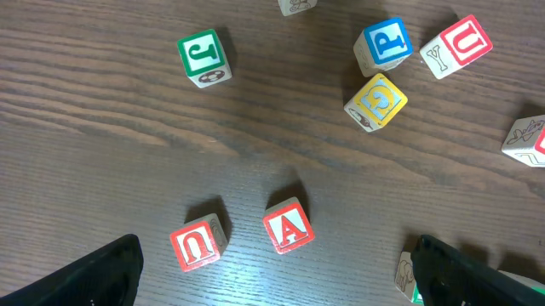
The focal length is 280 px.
- If a zoomed-in crop is centered on the block @ x=462, y=42 and I want it on the wooden cube @ x=377, y=102 instead, which way do I slide the crop, right or left?
- left
- Which way, right or left, would I slide the gripper in a photo edit to move it toward the wooden cube @ x=377, y=102?
- right
- If y counts upward from the bottom of the image, does min(y of the wooden cube @ x=377, y=102, y of the block @ x=462, y=42) equal the y of the wooden cube @ x=377, y=102?
- yes
